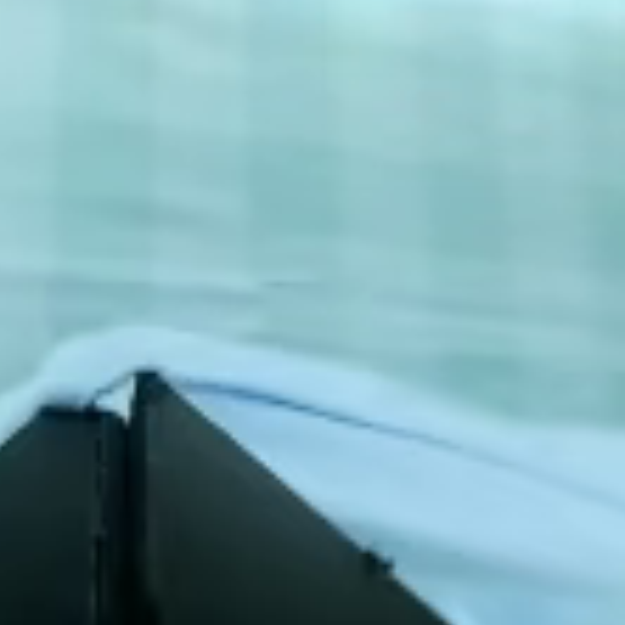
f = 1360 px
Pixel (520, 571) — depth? approx. 53.0 cm
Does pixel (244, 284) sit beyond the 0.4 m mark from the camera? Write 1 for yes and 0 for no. 1
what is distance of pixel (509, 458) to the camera approx. 54.0 cm
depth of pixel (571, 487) approx. 54.9 cm
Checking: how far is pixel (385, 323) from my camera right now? approx. 53.0 cm
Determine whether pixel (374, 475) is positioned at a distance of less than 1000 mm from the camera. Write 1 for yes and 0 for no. 1
